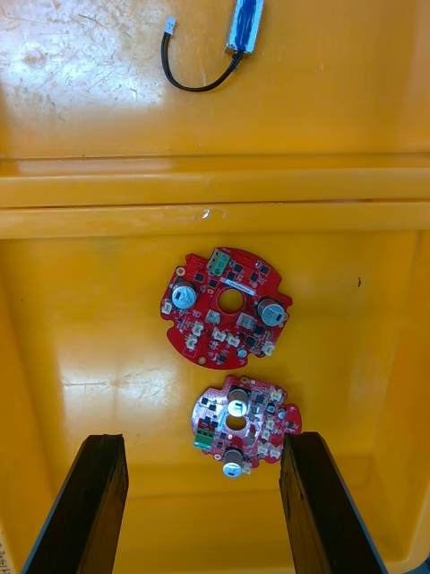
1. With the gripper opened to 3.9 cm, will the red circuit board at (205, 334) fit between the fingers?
No.
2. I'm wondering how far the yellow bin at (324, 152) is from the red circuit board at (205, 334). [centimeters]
Around 14.8 cm, point to point.
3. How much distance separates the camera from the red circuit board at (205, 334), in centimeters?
About 25.8 cm from the camera.
